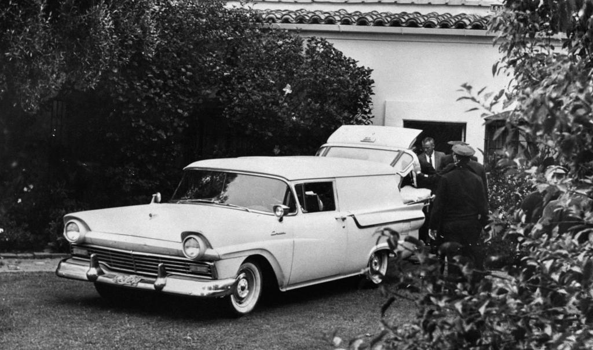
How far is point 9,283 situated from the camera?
30.7 ft

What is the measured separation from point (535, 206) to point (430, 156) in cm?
813

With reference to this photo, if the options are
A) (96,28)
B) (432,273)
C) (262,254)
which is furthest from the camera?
(96,28)

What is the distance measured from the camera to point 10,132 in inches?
472

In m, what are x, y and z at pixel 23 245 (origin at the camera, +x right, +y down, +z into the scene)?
(-4.06, 1.06, 11.77)

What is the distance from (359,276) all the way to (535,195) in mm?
5542

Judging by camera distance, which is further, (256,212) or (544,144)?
(256,212)

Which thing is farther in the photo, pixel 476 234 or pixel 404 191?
pixel 404 191

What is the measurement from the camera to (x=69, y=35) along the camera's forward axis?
10.8 m

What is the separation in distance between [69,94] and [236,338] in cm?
646

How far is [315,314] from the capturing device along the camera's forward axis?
8461mm

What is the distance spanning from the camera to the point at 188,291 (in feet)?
24.8

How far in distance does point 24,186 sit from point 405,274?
1017 centimetres

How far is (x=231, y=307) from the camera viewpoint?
7934 millimetres

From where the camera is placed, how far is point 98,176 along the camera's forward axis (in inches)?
499

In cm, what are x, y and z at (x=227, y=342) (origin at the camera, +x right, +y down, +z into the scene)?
(-61, 149, 703)

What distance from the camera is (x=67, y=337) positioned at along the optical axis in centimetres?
696

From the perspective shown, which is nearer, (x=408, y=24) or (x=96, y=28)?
(x=96, y=28)

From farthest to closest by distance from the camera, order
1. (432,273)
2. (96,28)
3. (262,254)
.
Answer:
1. (96,28)
2. (262,254)
3. (432,273)

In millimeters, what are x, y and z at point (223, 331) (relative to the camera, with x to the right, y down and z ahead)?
(-688, 1472, 7438)

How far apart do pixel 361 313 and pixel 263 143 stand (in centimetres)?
582

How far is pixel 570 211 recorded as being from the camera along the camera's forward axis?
326 cm

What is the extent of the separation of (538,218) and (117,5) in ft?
27.3
